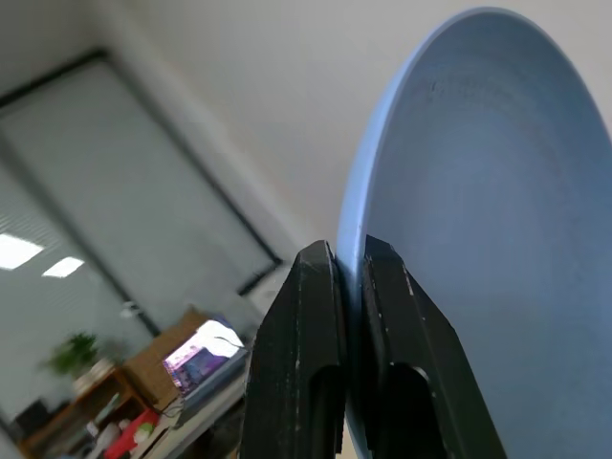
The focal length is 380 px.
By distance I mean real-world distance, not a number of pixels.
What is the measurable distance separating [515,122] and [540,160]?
2.4 cm

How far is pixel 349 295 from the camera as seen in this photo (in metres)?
0.074

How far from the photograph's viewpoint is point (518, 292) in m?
0.156

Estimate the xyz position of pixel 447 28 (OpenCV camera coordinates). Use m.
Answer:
(0.040, -0.055, 0.103)

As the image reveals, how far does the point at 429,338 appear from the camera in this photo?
2.49 inches

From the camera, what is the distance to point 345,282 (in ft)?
0.248

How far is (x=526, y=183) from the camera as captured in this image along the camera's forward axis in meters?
0.164

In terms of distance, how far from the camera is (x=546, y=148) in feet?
0.549

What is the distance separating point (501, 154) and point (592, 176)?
5.5cm

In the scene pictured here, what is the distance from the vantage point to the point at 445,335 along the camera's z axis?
6.4cm

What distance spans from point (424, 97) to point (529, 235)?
3.42 inches

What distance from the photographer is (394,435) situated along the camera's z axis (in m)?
0.063

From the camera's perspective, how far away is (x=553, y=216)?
0.172 metres

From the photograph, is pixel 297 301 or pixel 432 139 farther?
pixel 432 139

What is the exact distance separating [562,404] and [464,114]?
4.99 inches

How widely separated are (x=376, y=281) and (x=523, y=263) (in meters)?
0.119

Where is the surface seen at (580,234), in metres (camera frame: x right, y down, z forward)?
(0.133, 0.003, 0.176)

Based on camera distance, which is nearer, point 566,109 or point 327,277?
point 327,277

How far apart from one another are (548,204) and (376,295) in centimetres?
14.4

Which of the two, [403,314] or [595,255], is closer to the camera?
[403,314]

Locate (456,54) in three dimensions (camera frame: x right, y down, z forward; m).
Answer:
(0.051, -0.057, 0.122)
